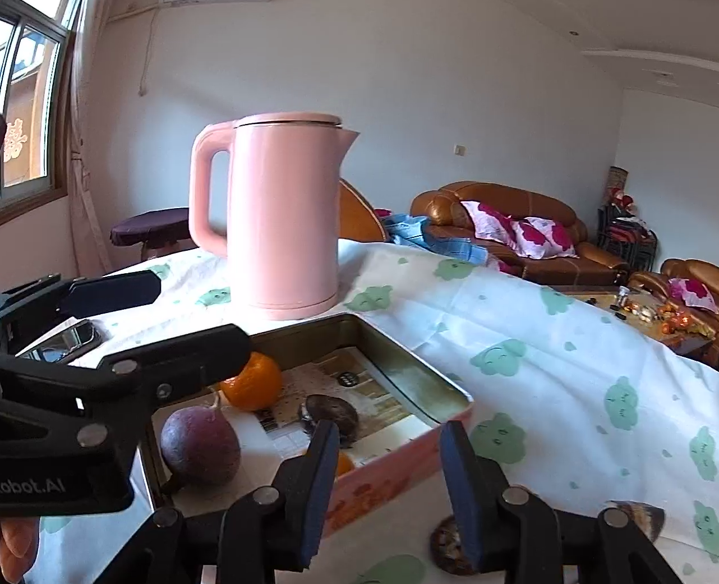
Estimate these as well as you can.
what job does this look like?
sorting food items with a tin
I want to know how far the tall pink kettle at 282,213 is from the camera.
35.1 centimetres.
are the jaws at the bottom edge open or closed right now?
open
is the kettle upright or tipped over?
upright
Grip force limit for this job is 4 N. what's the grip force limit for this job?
The grip force limit is 4 N.
